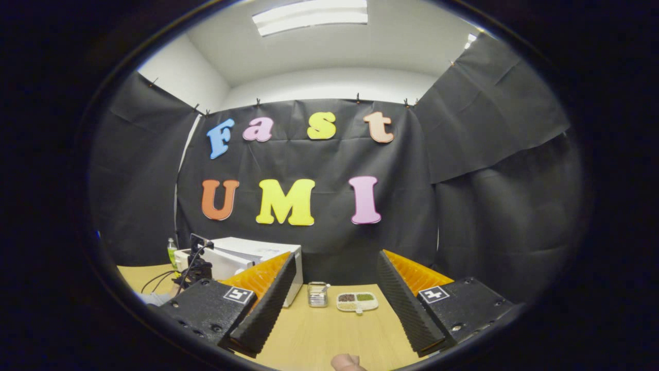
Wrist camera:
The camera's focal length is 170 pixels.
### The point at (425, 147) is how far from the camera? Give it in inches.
Approximately 37.9 inches

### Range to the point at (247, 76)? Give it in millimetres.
Approximately 1652 millimetres

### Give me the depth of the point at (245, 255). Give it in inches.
Approximately 20.6 inches

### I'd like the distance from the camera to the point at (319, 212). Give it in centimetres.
Approximately 94.6 centimetres

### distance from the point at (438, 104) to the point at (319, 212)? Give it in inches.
Approximately 43.1 inches

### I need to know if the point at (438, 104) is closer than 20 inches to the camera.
No

